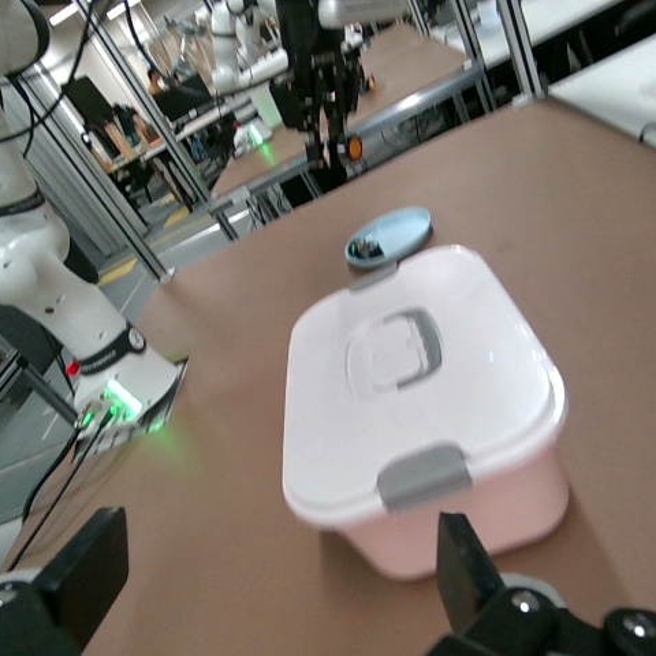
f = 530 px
Input: How much more must the gripper move forward for its fingers to be level with the box @ (425, 402), in centimeters? Roughly is fine. Don't use digits.
Output: twenty-seven centimetres
Input: Left or right of the claw is the box @ (425, 402)?
Output: right
